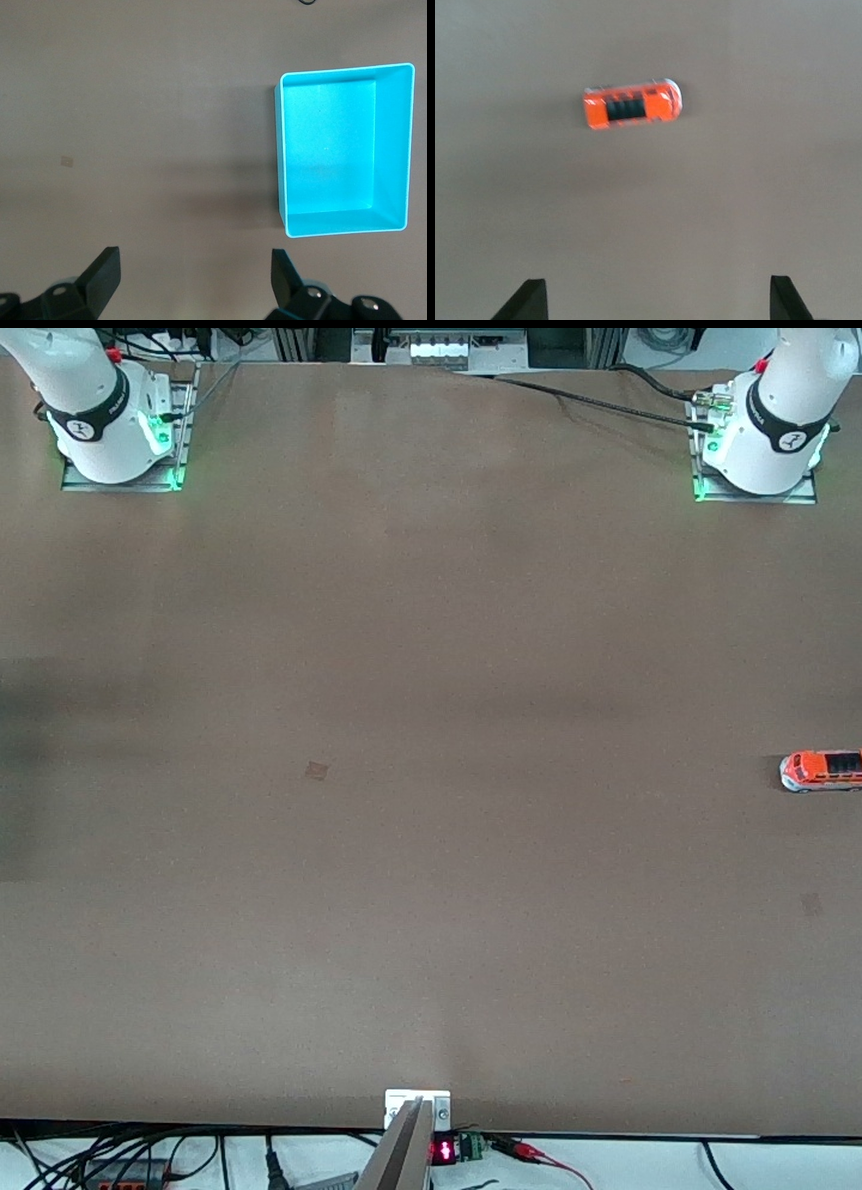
The bus at [631, 104] lies roughly 33.5 cm from the fingertips.
